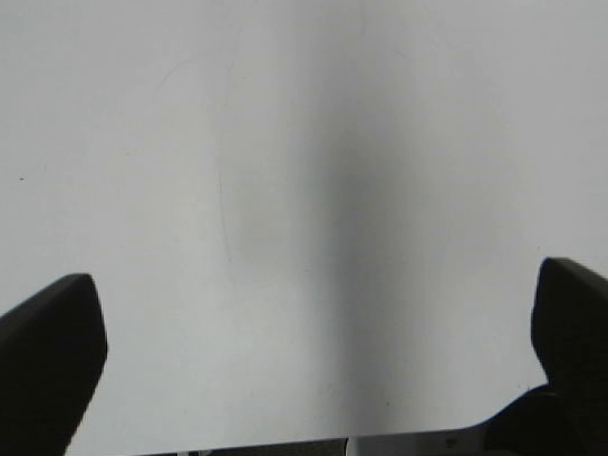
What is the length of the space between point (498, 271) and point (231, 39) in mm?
214

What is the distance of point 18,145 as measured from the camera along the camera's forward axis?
1.098 ft

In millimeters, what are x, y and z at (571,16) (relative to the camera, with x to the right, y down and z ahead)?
(162, -129, 327)

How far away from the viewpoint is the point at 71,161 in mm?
335

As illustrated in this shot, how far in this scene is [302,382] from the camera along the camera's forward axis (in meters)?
0.34

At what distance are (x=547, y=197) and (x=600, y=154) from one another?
4.2 centimetres

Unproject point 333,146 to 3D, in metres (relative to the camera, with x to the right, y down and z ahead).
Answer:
(0.018, -0.050, 0.333)

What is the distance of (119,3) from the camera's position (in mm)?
331

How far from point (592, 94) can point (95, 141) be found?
0.990ft

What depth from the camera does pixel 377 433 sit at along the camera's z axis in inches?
13.35

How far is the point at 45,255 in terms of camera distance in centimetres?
33.7

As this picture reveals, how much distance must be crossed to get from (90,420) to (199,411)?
0.06 meters

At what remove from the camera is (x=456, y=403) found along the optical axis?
338 millimetres

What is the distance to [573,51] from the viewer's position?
1.076 feet

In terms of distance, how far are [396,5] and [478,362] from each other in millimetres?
223

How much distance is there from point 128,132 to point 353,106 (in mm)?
136

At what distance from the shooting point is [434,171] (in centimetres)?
33.2

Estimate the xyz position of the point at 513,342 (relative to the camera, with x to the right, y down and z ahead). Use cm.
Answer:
(12.7, 7.0, 33.6)
